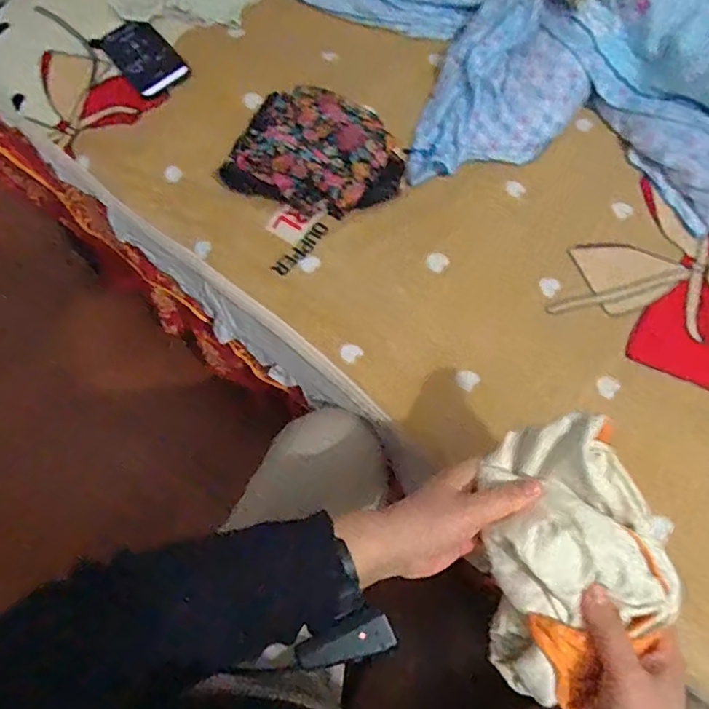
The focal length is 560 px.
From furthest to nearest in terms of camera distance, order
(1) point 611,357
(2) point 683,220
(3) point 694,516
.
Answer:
(2) point 683,220, (1) point 611,357, (3) point 694,516

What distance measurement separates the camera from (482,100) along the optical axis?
0.65 meters

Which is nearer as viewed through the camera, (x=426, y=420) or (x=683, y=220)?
(x=426, y=420)

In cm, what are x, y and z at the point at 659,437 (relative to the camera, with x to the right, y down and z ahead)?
(28.6, 7.7, 52.4)

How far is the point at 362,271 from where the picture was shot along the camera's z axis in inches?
23.86

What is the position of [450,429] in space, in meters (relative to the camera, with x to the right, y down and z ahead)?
(0.093, 0.073, 0.542)

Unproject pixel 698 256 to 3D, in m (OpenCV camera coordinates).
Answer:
(0.372, -0.106, 0.606)

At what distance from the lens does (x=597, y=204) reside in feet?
2.10

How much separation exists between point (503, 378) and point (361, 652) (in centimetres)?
29.0

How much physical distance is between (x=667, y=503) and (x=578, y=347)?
16.4cm

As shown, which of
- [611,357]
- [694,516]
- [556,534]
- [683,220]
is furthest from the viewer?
[683,220]

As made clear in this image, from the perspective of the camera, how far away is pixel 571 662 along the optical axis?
0.38 m

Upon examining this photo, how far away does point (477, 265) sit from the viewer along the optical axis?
60.0 cm

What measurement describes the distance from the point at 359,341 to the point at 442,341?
0.285 feet

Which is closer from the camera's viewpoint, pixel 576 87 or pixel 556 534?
pixel 556 534

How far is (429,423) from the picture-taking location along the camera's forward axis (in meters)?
0.55

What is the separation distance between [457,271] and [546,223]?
122mm

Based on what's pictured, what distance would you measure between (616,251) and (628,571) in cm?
36.4

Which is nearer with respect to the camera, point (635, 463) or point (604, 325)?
point (635, 463)

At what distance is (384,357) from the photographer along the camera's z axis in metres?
0.58

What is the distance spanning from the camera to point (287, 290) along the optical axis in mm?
616

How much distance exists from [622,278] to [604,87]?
246 millimetres

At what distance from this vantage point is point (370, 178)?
61.6cm
